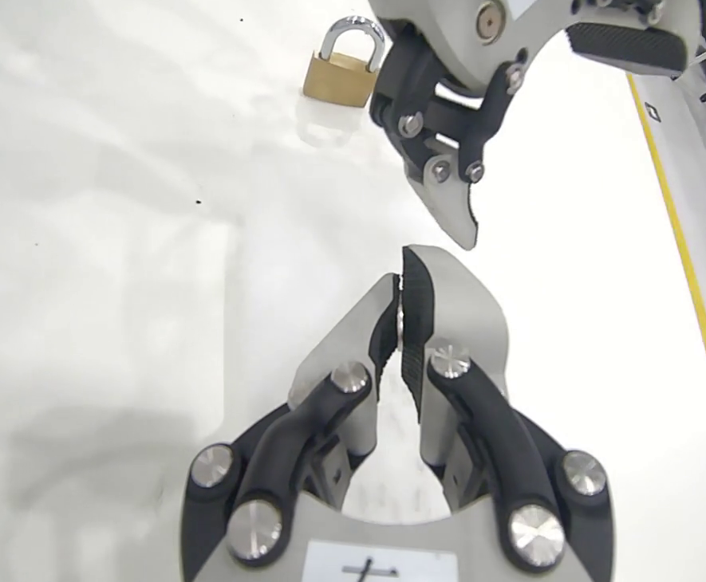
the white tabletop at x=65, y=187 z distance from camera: 19.4 cm
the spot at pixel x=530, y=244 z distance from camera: 28.4 cm
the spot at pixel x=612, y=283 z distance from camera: 30.3 cm
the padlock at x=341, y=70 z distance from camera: 23.6 cm
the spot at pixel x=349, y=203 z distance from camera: 24.2 cm
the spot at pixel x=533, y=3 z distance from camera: 10.7 cm
